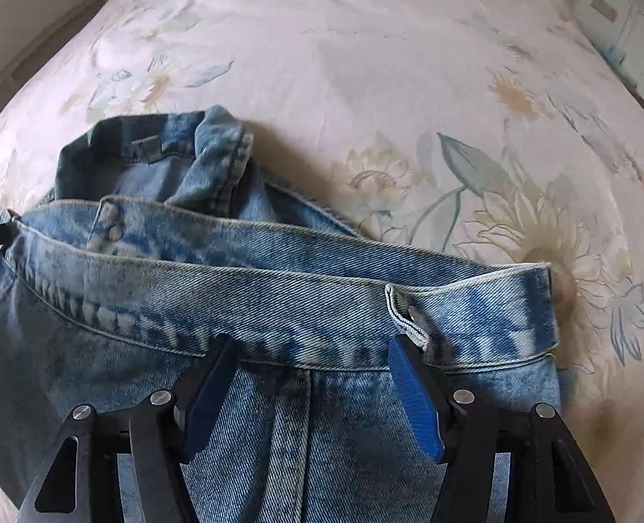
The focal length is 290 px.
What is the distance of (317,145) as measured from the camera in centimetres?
15.3

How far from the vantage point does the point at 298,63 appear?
0.622ft

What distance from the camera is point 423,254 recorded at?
0.120 metres

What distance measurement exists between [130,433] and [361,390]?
0.087m

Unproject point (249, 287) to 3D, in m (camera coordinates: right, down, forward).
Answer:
(-0.029, 0.010, 0.113)

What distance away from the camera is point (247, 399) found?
10.7 cm

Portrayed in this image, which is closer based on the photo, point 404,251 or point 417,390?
point 417,390

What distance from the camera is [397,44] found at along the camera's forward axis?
20.8 centimetres

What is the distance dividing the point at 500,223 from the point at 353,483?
14.3cm

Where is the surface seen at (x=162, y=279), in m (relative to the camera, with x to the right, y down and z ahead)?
(-0.068, 0.008, 0.111)

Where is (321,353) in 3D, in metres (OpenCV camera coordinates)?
(0.000, 0.037, 0.113)

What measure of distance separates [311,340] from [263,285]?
0.095ft

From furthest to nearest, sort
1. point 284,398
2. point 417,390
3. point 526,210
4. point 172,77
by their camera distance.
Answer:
point 172,77
point 526,210
point 284,398
point 417,390

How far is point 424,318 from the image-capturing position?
0.114m

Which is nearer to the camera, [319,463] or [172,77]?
[319,463]

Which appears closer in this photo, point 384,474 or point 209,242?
point 384,474

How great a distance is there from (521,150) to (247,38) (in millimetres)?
259

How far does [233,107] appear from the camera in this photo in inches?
6.67

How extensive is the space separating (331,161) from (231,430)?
0.137 meters

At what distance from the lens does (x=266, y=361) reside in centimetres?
11.3

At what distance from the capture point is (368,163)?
5.82 inches

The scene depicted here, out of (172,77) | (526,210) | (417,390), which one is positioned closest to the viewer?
(417,390)

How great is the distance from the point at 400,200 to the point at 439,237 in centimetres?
2.7
